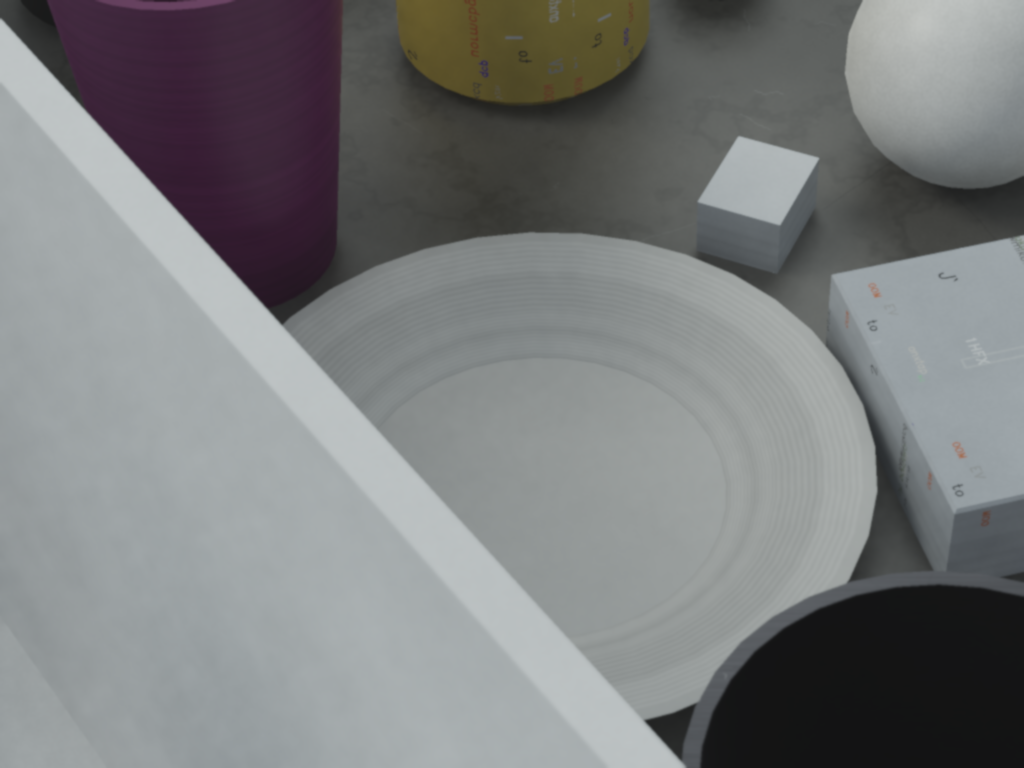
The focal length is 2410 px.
1. Check: the plate located at <613, 438> nearer than 0.29 m to camera? (yes/no)
no
2. What's the distance from my viewpoint to the block located at <757, 204>? Roughly is fine.
around 0.63 m
3. Which is further into the scene, the spot at <847, 118> or the spot at <683, 590>?
the spot at <847, 118>
4. Measure how far the spot at <159, 69> and the plate located at <613, 438> are from each other. Roughly is fine.
around 0.14 m
5. Tell me how far it is between the spot at <312, 181> and the block located at <757, 204>. Roughly is fine.
around 0.12 m
6. How far is the spot at <635, 86> from the spot at <255, 151>? Roughly is fine.
around 0.15 m
7. Say the depth of the spot at <159, 69>. Roughly is fine.
around 0.56 m
